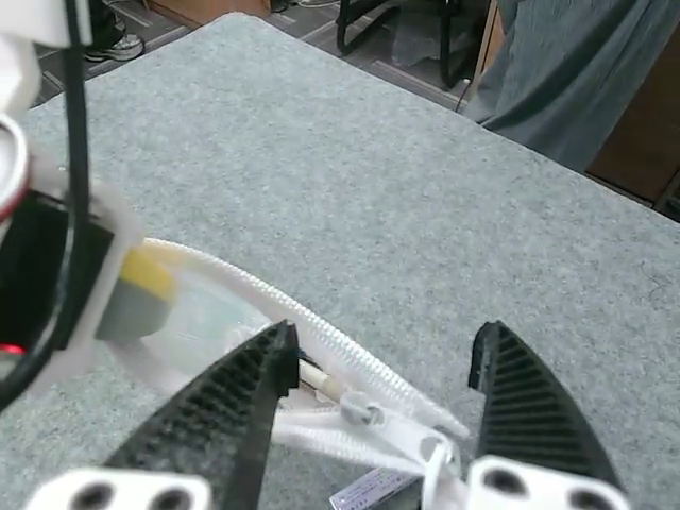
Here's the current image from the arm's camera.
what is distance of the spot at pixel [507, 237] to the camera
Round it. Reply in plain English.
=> Its depth is about 16 in.
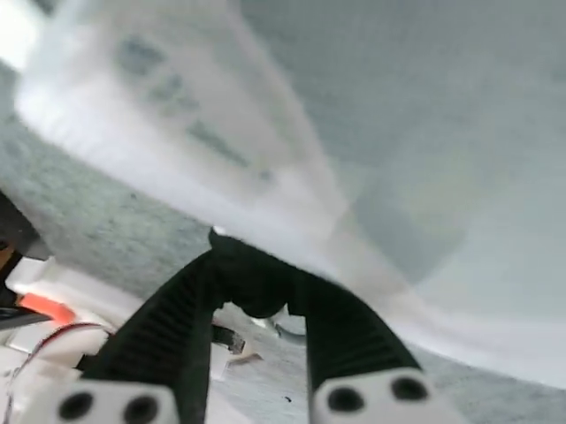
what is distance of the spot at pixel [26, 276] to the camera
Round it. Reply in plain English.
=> Its depth is about 7 in.
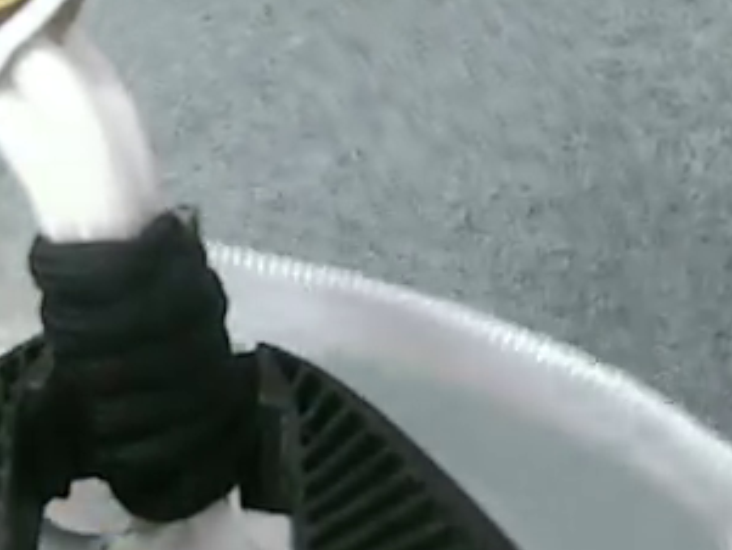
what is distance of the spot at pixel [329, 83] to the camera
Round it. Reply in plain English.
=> Its depth is about 15 in.
